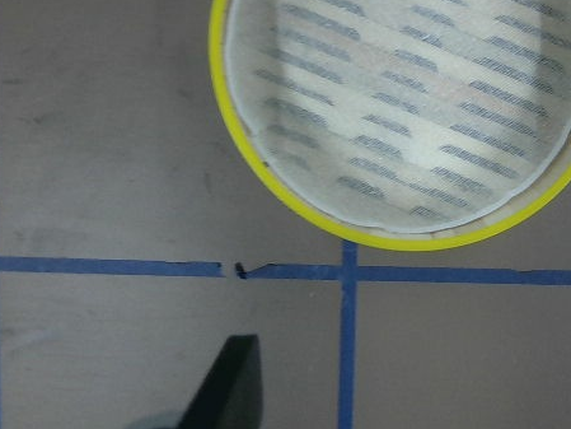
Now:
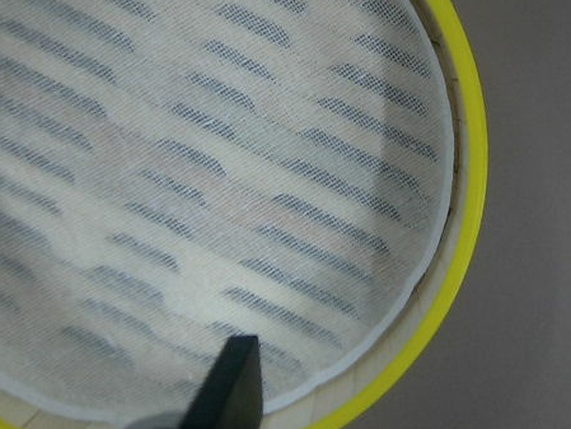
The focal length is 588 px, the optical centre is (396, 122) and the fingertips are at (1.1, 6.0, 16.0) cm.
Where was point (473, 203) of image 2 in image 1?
out of view
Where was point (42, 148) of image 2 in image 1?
[321, 61]
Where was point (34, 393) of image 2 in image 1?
[335, 212]
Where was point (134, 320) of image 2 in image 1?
[384, 169]
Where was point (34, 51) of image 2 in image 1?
out of view
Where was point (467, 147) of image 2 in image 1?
out of view
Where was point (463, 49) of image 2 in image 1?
out of view
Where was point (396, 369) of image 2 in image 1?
[559, 185]
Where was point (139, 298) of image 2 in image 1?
[387, 154]
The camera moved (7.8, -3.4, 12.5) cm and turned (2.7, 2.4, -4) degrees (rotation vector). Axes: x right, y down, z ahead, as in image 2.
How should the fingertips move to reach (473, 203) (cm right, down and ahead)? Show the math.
Match in image 1: out of view, so can't triangulate
Depth: about 20.1 cm
Right of the camera = (x - centre x) * depth / focal length = (473 - 396) * 20.1 / 588 = 2.6 cm
Down from the camera = (y - centre y) * depth / focal length = (203 - 122) * 20.1 / 588 = 2.8 cm
From the fingertips = (right, down, depth) - fingertips = (2.6, 2.8, 20.1) - (1.1, 6.0, 16.0) = (1.5, -3.2, 4.1) cm
Would closing now pinch that exact spot? no
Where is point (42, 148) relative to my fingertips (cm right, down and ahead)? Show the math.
Match in image 1: (321, 61)
Lens distortion: small
Corrected for the turn = (321, 61) rotated by (-2.7, -2.4, 4) degrees = (300, 83)
Shift in x = 300 - 42 = 258 px
Pixels from centre = 300 - 396 = -96 px
Depth = (focal length * move right - pixels from centre * move ahead) / shift = (588 * 7.8 - (-96) * 12.5) / 258 = (4586.4 - (-1200)) / 258 = 5786.4 / 258 = 22.4 cm
Right of the camera = (x - centre x) * depth / focal length = (42 - 396) * 22.4 / 588 = -13.5 cm
Down from the camera = (y - centre y) * depth / focal length = (148 - 122) * 22.4 / 588 = 1.0 cm
From the fingertips = (right, down, depth) - fingertips = (-13.5, 1.0, 22.4) - (1.1, 6.0, 16.0) = (-14.6, -5.0, 6.4) cm
Would closing now pinch that exact spot? no
